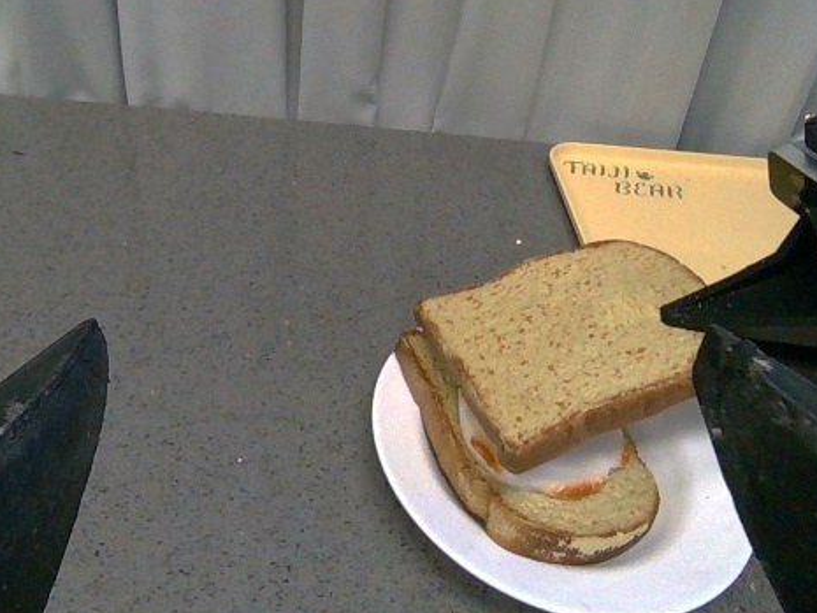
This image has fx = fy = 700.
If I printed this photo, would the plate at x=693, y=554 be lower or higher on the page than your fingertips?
In the photo, the plate at x=693, y=554 appears lower than the fingertips.
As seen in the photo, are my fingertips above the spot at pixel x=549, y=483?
Yes.
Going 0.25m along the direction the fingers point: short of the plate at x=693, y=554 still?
no
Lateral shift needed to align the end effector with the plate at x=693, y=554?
Roughly 0.161m to the right for the plate at x=693, y=554.
